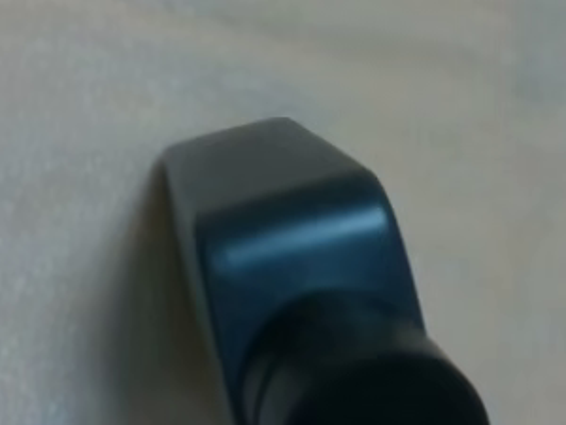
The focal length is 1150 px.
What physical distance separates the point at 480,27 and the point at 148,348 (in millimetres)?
117

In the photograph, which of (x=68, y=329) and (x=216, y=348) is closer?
(x=216, y=348)

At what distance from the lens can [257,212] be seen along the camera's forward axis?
0.637 feet

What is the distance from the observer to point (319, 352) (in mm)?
168

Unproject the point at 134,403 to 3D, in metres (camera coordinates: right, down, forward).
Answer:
(-0.038, 0.049, 0.296)

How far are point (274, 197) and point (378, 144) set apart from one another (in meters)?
0.100

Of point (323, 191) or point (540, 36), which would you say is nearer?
point (323, 191)

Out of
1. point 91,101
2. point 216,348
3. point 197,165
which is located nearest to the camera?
point 216,348

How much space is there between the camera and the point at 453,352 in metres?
0.307

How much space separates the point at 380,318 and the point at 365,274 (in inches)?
0.69

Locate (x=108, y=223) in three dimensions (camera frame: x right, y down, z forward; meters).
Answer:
(-0.043, 0.003, 0.286)

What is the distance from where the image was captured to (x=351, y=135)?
0.291 m

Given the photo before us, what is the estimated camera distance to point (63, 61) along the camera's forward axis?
276 millimetres

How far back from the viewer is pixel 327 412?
0.523ft

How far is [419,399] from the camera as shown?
161 millimetres

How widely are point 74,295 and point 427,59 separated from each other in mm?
106

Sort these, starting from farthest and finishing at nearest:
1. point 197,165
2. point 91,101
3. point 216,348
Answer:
1. point 91,101
2. point 197,165
3. point 216,348

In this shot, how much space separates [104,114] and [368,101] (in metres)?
0.066

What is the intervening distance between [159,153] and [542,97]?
100 mm

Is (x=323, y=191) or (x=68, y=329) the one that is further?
(x=68, y=329)

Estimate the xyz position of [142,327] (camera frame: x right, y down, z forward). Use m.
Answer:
(-0.035, 0.029, 0.292)

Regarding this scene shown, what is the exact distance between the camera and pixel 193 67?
11.08 inches

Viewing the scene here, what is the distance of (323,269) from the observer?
191 millimetres
